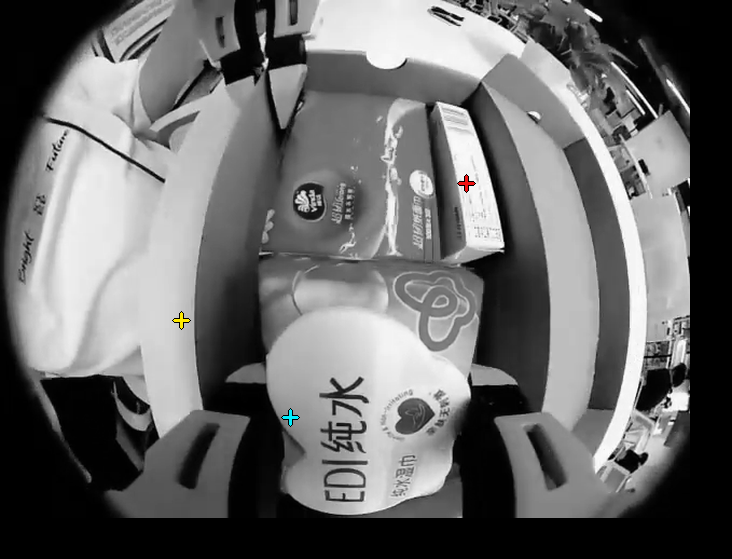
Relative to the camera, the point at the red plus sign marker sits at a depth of 0.120 m.
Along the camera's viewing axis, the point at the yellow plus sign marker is 0.142 m out.
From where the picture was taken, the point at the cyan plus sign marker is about 0.062 m away.
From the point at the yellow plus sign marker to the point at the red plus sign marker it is 0.237 m.
